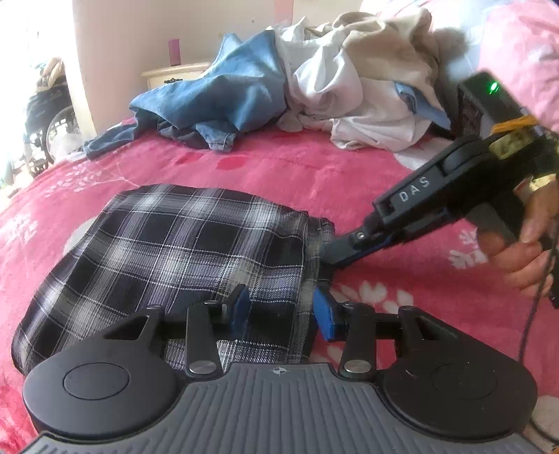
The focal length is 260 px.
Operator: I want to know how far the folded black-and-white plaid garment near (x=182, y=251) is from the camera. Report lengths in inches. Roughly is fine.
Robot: 7
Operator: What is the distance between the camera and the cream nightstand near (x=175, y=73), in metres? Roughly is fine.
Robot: 1.08
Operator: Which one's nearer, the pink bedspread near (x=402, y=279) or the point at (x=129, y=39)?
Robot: pink bedspread near (x=402, y=279)
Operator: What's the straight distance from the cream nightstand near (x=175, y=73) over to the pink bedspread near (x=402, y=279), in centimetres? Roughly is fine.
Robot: 138
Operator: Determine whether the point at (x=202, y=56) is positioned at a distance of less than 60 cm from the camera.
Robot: No.
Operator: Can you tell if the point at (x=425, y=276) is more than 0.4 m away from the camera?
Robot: No.
